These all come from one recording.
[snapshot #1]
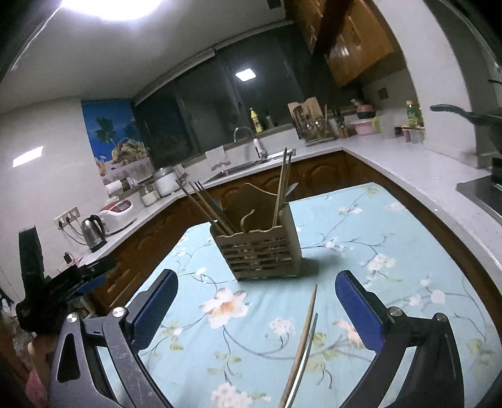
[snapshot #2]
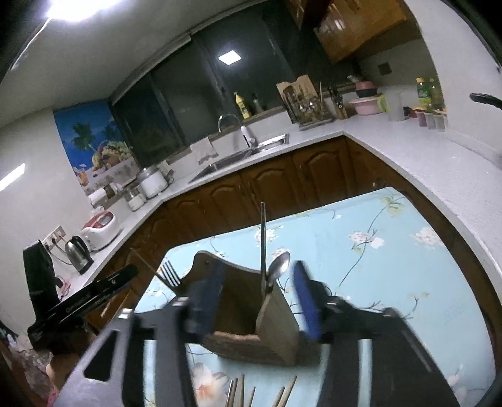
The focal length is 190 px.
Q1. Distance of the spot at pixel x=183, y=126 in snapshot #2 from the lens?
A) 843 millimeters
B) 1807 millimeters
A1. B) 1807 millimeters

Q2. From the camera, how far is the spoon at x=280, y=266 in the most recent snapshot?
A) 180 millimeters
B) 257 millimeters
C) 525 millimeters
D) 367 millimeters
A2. A) 180 millimeters

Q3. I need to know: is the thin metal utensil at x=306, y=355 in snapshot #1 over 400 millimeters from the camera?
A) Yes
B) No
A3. B) No

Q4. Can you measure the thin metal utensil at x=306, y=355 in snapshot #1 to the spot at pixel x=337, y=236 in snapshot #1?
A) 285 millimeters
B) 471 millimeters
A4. A) 285 millimeters

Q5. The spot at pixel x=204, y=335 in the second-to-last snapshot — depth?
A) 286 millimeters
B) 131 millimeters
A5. A) 286 millimeters

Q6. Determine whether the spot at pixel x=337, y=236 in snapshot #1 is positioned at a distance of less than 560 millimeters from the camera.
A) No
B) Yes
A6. B) Yes

